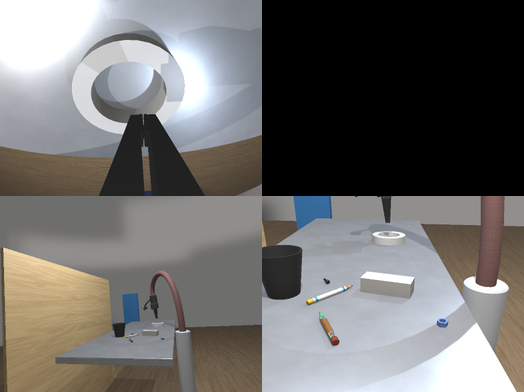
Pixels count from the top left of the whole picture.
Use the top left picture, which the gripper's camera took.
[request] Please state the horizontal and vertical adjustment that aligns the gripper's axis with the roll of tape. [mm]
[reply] left by 17, then up by 44
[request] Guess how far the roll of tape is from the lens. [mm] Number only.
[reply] 134
